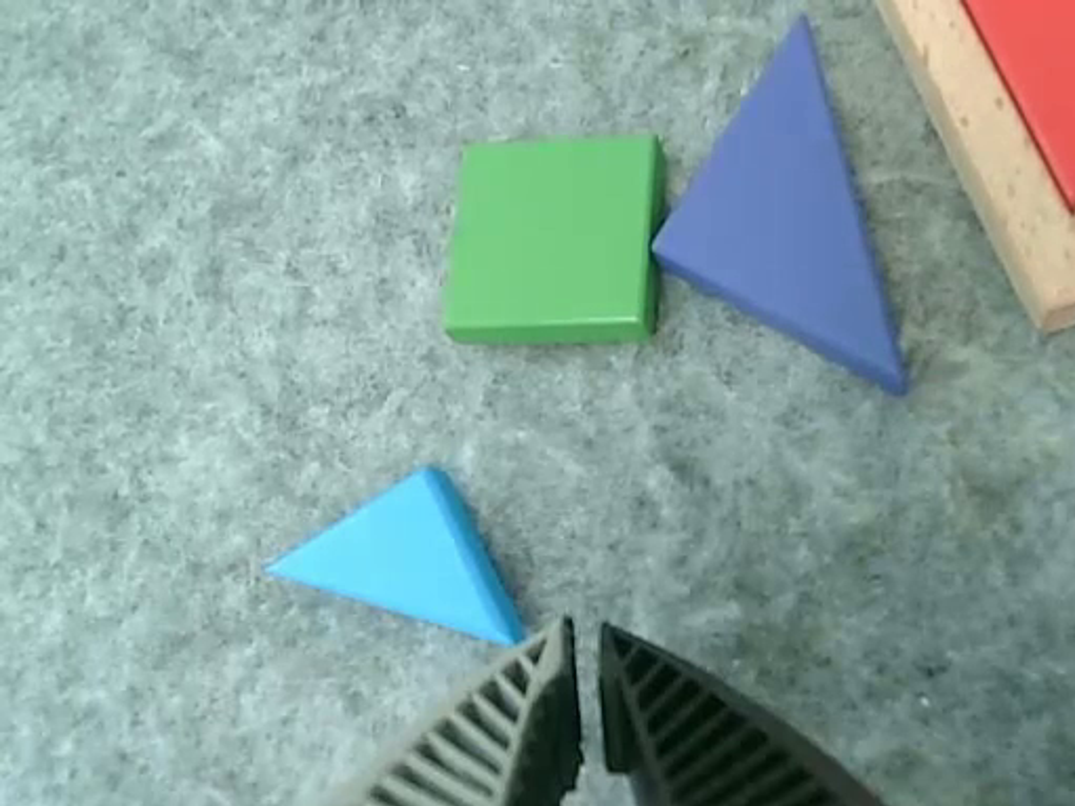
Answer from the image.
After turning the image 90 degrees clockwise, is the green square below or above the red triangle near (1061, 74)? above
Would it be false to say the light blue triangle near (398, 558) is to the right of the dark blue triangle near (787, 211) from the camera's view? yes
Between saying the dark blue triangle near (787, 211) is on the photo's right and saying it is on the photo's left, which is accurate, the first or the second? the first
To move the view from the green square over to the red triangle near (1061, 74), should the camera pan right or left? right
